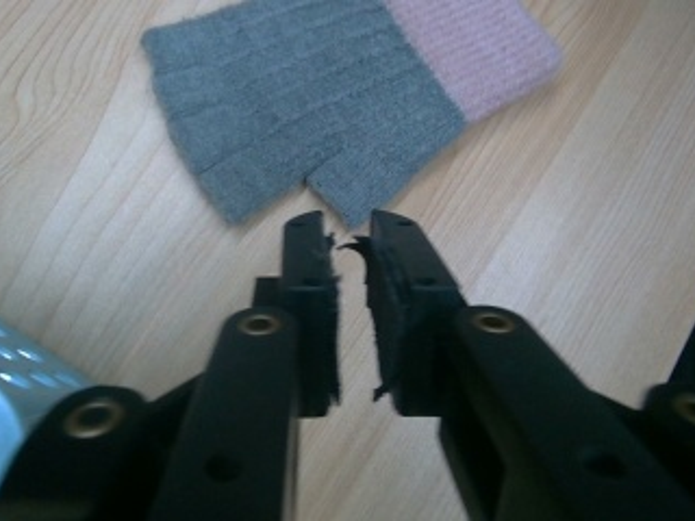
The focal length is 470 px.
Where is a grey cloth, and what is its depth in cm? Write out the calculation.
Pixel: (300, 92)
Opposite edges: (193, 171), (394, 26)
Span in pixels = sqrt((394 - 193)^2 + (171 - 26)^2) = 248 px
Physical span ≈ 10.3 cm
Distance = focal length * physical span / span in pixels = 470 * 10.3 / 248 = 19.5 cm
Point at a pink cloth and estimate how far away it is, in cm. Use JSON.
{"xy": [489, 51], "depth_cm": 19.3}
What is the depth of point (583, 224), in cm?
19.6
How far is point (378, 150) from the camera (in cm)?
19.0
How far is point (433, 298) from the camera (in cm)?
8.1
